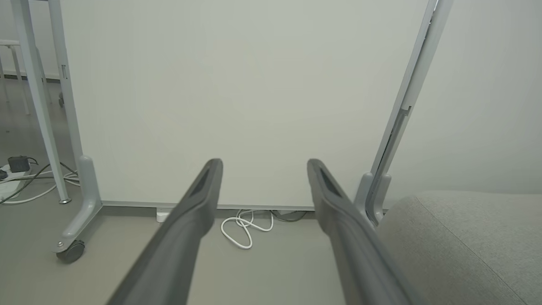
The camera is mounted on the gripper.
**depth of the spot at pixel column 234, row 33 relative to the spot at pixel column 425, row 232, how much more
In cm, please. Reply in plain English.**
12.0 cm behind.

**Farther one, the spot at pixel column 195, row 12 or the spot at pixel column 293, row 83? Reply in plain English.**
The spot at pixel column 293, row 83 is further.

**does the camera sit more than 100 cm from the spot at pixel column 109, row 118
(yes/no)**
no

